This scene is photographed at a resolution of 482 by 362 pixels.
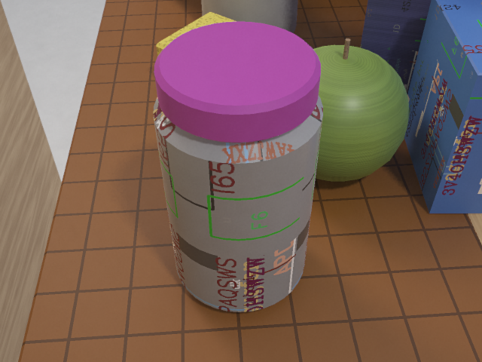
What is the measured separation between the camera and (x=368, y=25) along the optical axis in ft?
1.027

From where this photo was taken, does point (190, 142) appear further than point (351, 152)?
No

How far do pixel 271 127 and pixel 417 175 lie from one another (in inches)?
6.38

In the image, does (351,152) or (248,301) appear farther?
(351,152)

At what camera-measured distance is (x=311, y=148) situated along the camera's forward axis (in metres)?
0.190

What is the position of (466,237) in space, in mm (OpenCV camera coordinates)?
(116, 29, 275)

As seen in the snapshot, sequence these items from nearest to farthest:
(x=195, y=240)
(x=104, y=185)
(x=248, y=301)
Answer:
1. (x=195, y=240)
2. (x=248, y=301)
3. (x=104, y=185)

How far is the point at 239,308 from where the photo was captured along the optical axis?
235mm

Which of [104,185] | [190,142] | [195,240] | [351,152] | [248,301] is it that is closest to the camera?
[190,142]

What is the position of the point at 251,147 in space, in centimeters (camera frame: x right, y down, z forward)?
(0.4, -1.1, 17.6)

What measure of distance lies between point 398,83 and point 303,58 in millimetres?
106

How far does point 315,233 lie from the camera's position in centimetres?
27.8

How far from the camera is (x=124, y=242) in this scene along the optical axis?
0.274m

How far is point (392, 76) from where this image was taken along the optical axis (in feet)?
0.885

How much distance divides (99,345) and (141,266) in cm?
4.4

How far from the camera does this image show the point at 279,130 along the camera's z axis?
173 mm

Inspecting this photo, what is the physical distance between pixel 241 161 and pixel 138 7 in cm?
33.0

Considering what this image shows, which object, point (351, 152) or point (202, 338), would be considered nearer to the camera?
point (202, 338)

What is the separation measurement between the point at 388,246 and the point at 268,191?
0.110m

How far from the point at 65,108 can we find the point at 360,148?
175.9cm

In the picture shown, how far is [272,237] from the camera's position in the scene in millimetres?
206

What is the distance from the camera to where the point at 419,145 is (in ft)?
0.992

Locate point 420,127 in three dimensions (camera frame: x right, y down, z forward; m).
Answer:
(0.100, -0.030, 0.300)
